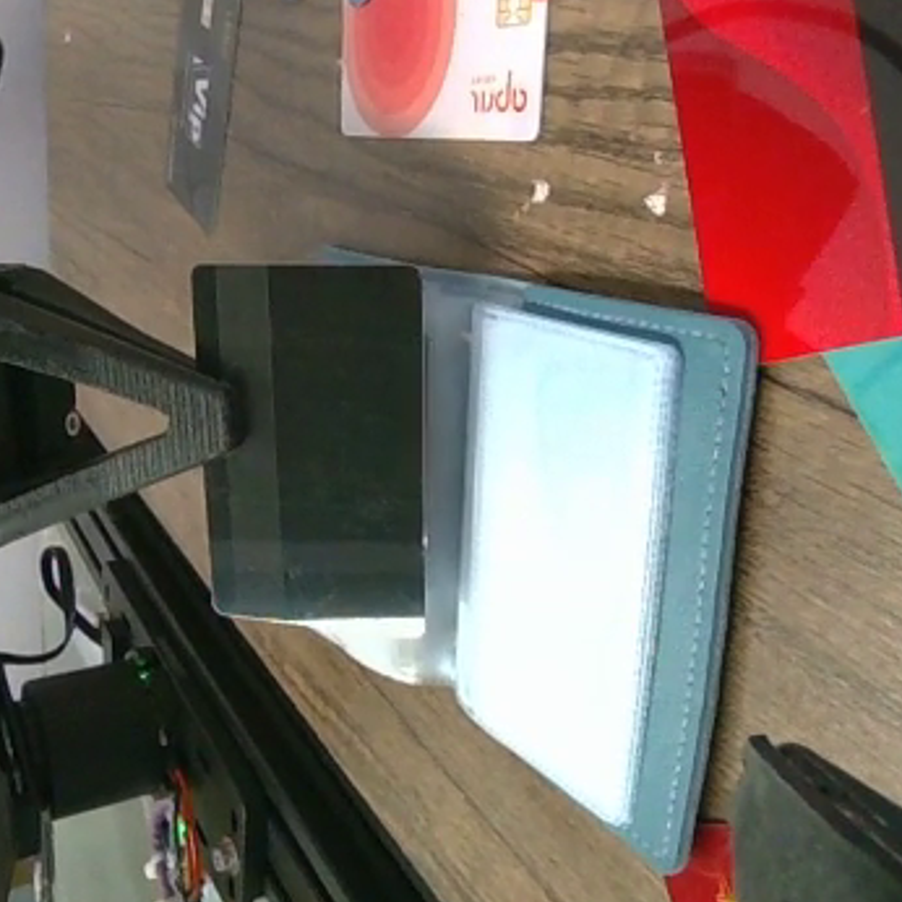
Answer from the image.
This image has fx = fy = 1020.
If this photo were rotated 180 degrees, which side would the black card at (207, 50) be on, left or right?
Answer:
right
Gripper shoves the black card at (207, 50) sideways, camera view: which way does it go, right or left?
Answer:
left
